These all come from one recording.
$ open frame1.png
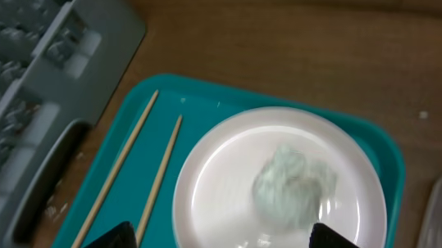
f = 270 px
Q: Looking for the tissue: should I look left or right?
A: right
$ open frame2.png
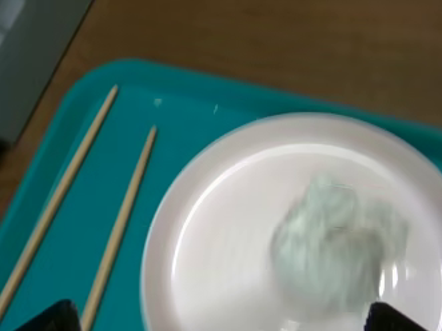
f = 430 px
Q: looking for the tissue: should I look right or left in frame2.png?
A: right
